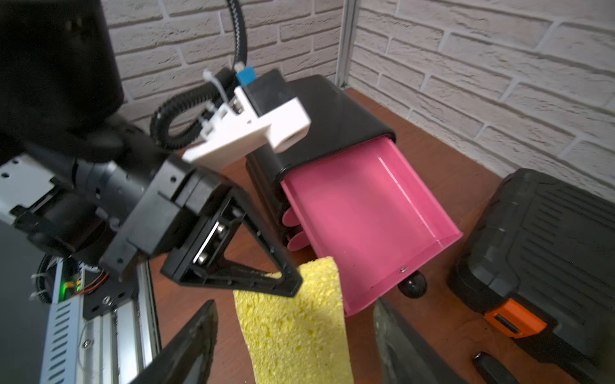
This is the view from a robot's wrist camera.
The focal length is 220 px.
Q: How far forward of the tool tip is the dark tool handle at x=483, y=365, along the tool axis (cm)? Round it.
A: 8
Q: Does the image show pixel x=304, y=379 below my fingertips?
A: yes
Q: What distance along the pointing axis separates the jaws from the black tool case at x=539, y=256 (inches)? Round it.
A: 6
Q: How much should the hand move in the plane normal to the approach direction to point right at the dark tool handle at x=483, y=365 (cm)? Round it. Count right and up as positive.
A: 23, -21
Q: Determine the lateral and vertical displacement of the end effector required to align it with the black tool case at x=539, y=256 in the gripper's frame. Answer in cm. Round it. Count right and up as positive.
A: 32, -11
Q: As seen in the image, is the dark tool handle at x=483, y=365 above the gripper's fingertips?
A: no
